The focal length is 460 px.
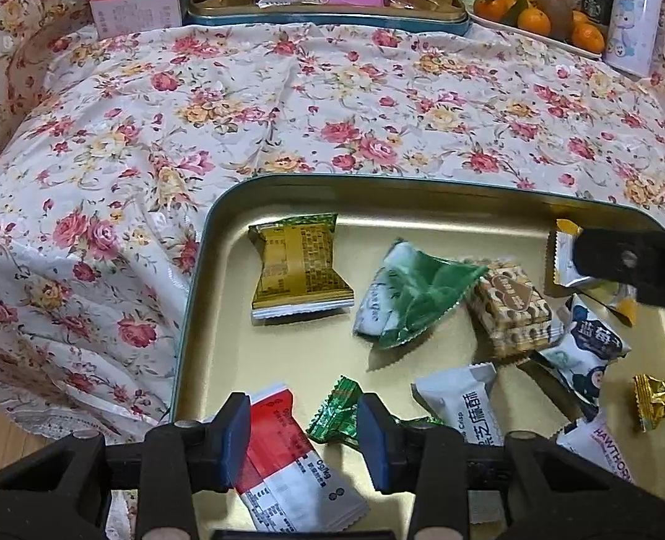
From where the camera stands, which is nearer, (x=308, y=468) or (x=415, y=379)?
(x=308, y=468)

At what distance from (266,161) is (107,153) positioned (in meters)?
0.128

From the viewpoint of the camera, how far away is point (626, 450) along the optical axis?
21.5cm

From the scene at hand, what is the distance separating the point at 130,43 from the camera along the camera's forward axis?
0.416 m

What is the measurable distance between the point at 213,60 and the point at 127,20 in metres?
0.123

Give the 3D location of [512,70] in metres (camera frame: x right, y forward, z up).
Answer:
(0.190, 0.426, 0.209)

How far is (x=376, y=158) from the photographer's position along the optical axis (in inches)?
13.00

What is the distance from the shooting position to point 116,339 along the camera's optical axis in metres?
0.305

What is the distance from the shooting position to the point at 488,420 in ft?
0.659

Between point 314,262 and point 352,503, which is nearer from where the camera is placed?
point 352,503

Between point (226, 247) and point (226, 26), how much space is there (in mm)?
283

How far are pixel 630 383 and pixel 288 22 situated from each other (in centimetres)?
43.9

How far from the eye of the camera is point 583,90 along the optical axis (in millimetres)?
419

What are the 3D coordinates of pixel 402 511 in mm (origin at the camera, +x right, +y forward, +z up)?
(34, 196, -113)

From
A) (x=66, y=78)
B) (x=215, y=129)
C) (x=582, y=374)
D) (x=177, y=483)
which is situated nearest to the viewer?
(x=177, y=483)

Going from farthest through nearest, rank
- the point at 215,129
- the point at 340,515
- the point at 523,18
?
1. the point at 523,18
2. the point at 215,129
3. the point at 340,515

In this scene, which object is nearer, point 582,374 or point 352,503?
point 352,503

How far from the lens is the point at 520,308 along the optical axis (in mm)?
236

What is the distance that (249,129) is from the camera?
341mm

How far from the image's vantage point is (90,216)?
0.280m

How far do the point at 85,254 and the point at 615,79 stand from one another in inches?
22.54

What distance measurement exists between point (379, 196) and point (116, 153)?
0.670 ft

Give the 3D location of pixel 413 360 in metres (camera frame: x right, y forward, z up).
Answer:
(0.044, 0.241, -0.048)
